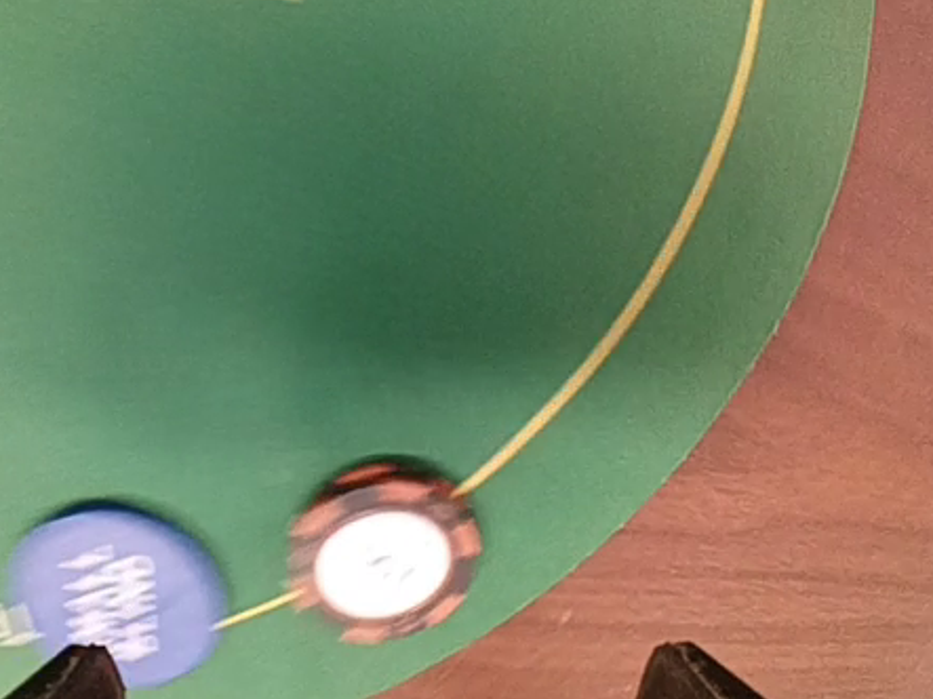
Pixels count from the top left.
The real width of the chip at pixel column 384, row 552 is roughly 4.2 cm.
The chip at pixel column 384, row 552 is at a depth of 14.8 cm.
